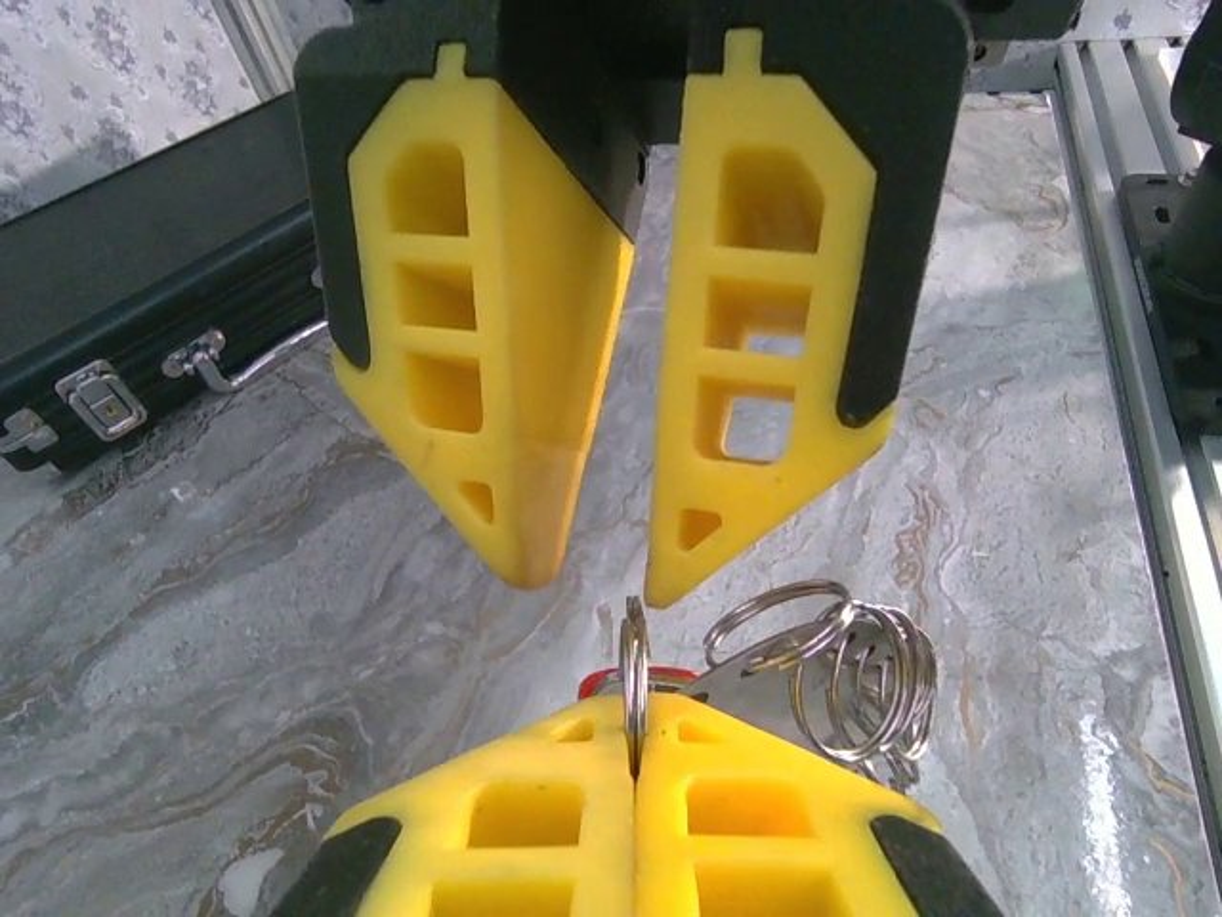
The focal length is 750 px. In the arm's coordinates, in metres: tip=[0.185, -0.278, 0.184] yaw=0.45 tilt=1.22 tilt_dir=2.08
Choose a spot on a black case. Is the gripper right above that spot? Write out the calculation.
Black case: at (184, 247)
Spot straight below the gripper: below the image
Offset right in the image ≈ -0.265 m
Offset up in the image ≈ 0.331 m
Image right, in the arm's axes = (cos(yaw), sin(yaw)) = (cos(0.45), sin(0.45)) = (0.900, 0.435)
Image up, in the arm's axes = (-sin(yaw), cos(yaw)) = (-0.435, 0.900)
Move = offset right * image right + offset up * image up = -0.265 * (0.900, 0.435) + 0.331 * (-0.435, 0.900) = (-0.382, 0.183) m
Goal = tip + move = (0.185, -0.278) + (-0.382, 0.183) = (-0.197, -0.095) m
Distance to move = sqrt((-0.382)^2 + 0.183^2) = 0.424 m
Lined up (within 0.02 m)? 0.424 >= 0.02, so no
